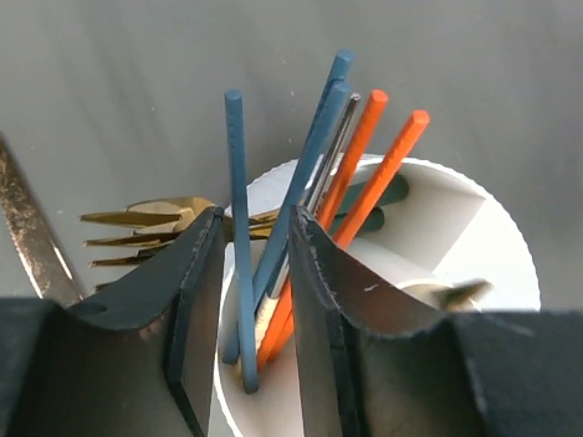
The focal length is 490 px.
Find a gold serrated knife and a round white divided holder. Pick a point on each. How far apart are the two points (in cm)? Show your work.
Gold serrated knife: at (44, 263), depth: about 26.5 cm
Round white divided holder: at (445, 236), depth: about 22.0 cm
Offset in the image plane: about 20.3 cm
Depth offset = 26.5 - 22.0 = 4.5 cm
Straight-line distance = sqrt(offset in the image plane^2 + depth offset^2) = sqrt(20.3^2 + 4.5^2) = 20.8 cm
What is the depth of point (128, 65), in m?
0.268
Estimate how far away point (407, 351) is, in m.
0.041
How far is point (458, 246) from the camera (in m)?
0.214
